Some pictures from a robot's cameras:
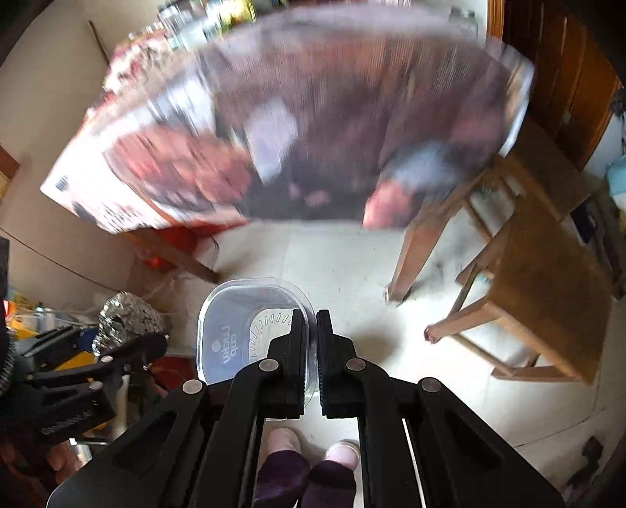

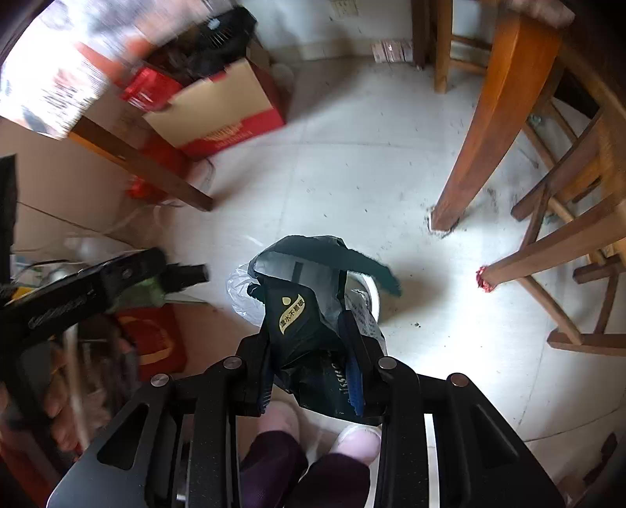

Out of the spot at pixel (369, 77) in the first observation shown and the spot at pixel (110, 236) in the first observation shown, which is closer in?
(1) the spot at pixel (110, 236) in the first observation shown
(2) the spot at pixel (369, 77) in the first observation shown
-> (2)
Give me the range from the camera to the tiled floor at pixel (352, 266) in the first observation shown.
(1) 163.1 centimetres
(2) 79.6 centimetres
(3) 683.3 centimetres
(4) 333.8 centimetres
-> (2)
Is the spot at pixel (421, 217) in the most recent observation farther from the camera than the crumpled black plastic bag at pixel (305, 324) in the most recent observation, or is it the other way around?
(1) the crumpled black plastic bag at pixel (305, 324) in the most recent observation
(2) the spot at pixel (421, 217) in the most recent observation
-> (2)
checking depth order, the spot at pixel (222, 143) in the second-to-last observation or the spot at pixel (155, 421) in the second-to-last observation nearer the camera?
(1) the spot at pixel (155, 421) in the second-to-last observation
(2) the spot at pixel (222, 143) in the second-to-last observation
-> (1)
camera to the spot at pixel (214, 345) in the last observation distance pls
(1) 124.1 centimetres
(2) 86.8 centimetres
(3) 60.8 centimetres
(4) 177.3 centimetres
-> (3)
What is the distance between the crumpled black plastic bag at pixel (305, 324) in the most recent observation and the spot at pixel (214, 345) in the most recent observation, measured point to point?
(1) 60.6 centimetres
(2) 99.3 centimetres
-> (1)
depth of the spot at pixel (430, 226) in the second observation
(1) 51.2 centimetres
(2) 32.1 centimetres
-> (1)
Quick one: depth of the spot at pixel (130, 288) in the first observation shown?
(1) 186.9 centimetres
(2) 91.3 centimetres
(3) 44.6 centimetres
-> (2)
